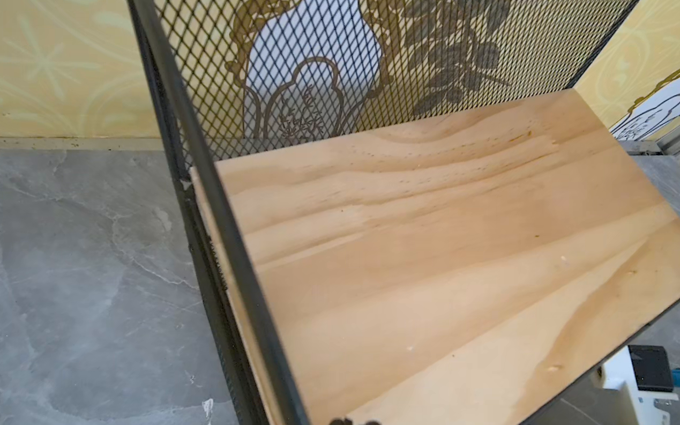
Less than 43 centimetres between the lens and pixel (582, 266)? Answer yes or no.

yes

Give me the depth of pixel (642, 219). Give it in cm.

Roughly 23.0 centimetres from the viewpoint.

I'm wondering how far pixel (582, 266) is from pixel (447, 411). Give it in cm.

Best guess: 11.9 centimetres.

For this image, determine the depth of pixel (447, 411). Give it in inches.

The depth is 5.6 inches.

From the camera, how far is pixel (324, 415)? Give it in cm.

Somewhere near 12.9 centimetres.

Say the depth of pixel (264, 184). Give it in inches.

I'd say 6.8 inches.

